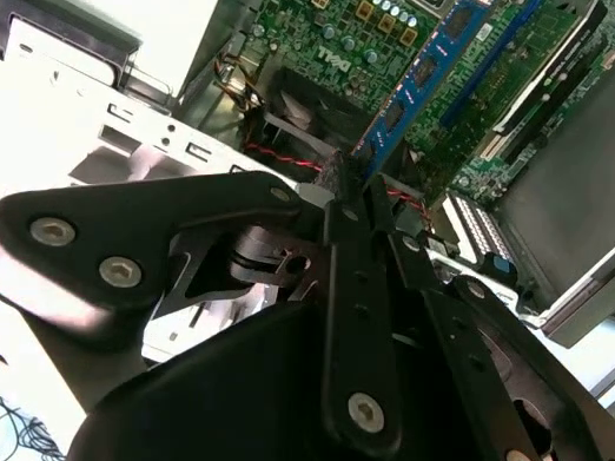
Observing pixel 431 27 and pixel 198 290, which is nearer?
pixel 198 290

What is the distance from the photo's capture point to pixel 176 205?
0.313 feet

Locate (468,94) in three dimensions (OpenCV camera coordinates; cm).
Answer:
(11.6, -9.8, 33.2)

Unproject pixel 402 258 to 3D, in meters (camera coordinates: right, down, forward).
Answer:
(0.024, 0.007, 0.120)

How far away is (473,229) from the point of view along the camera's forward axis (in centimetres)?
33.8

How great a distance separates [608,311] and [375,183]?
0.19m

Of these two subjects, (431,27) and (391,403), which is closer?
(391,403)

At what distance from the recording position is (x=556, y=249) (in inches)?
12.33

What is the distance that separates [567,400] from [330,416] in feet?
0.19

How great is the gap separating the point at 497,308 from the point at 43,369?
0.10 meters

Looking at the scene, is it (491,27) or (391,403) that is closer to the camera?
(391,403)

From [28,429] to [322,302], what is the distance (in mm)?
2108

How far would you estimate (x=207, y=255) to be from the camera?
0.357 feet

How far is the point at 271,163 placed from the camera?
0.23 meters

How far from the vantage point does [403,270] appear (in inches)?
4.51

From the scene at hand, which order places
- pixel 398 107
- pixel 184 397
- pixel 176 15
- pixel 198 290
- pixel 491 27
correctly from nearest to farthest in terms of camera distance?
1. pixel 184 397
2. pixel 198 290
3. pixel 398 107
4. pixel 176 15
5. pixel 491 27

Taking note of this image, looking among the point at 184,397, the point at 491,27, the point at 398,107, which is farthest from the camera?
the point at 491,27

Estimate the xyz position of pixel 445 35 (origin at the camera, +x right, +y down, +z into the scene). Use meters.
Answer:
(0.043, -0.061, 0.142)

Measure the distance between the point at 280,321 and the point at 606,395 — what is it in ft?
1.88

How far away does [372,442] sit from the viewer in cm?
6.3

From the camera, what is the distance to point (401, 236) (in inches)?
5.15

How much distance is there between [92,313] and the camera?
7.0 cm

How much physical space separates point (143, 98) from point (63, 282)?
0.16 metres
